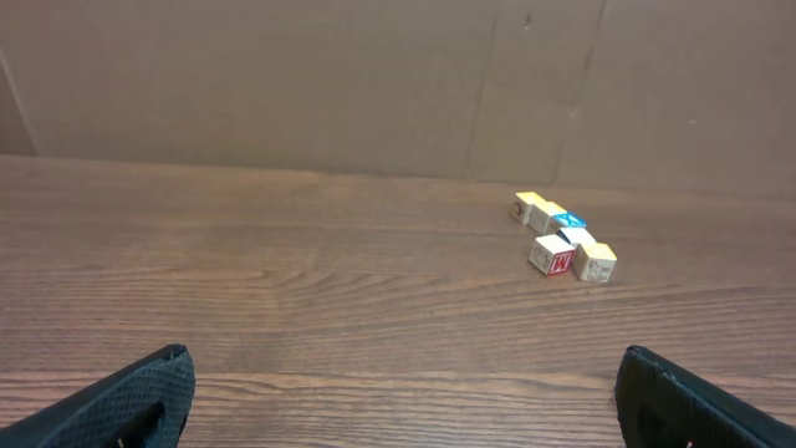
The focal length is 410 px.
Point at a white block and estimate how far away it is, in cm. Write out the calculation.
Position in the image: (595, 259)
Opposite edges: (592, 279), (597, 244)
Apparent size = √((597 - 592)² + (279 - 244)²) = 35 px
Real size ≈ 3.7 cm
Distance from the camera = focal length · real size / apparent size = 410 · 3.7 / 35 = 43.3 cm
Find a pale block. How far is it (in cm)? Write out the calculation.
Position in the image: (551, 256)
Opposite edges: (533, 244), (569, 265)
Apparent size = √((569 - 533)² + (265 - 244)²) = 42 px
Real size ≈ 4.3 cm
Distance from the camera = focal length · real size / apparent size = 410 · 4.3 / 42 = 42.0 cm
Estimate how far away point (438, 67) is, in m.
0.556
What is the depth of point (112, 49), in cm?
52.8
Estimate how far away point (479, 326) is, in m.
0.351
